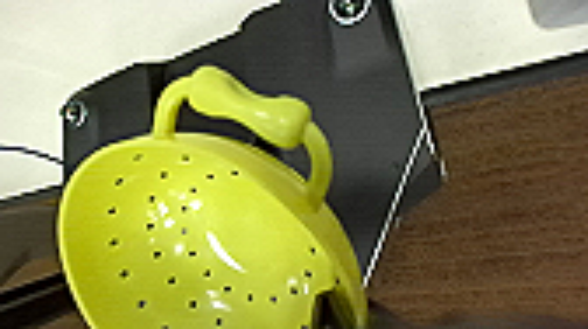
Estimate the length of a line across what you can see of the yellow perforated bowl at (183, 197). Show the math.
Actual size ≈ 10.8 cm
Edges: (64, 197), (323, 197)
Size in pixels = 323 - 64 = 259 px
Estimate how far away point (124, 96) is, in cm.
58.4
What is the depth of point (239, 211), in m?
0.156
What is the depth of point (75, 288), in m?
0.138
